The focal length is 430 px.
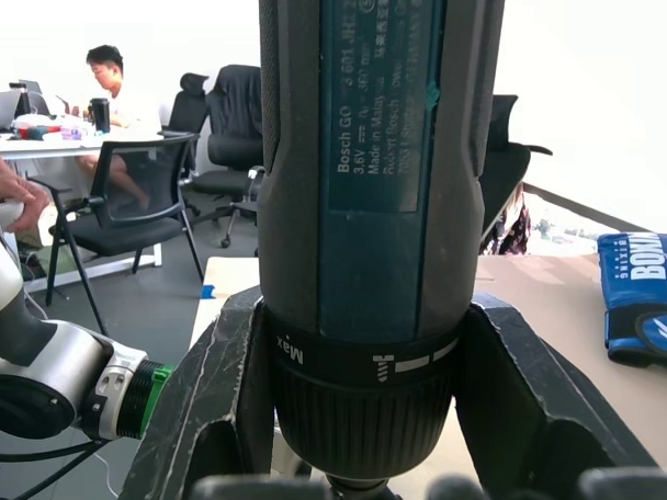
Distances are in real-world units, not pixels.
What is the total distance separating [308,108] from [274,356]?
0.145 feet

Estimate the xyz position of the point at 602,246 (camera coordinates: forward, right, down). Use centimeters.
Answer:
(67.5, 42.6, -0.6)

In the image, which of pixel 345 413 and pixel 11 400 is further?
pixel 11 400

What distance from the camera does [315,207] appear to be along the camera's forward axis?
63mm

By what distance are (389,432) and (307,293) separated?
3.1cm

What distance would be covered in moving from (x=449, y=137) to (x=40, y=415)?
1.092 ft

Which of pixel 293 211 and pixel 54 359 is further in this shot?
pixel 54 359

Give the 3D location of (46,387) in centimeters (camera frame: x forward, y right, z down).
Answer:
(28.2, -19.1, 9.2)

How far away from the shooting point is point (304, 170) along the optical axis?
0.205 ft

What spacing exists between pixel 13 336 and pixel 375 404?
0.304m

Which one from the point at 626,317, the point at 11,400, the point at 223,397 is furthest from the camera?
the point at 626,317

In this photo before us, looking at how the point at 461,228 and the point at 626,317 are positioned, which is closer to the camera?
the point at 461,228

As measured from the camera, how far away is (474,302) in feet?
0.259

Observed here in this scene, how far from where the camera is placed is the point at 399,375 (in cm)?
7.1

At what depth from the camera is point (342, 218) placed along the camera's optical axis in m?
0.063

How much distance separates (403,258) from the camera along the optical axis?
0.210 ft

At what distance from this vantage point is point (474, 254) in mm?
70

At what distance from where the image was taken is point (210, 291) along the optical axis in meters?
0.598

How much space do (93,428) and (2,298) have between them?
10.9 centimetres

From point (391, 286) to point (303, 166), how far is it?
22mm

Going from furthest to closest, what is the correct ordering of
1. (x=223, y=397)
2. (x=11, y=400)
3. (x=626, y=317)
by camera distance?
(x=626, y=317) → (x=11, y=400) → (x=223, y=397)

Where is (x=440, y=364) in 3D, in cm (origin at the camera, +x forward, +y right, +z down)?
(7.5, 1.9, 2.0)

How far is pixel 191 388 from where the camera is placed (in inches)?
2.42
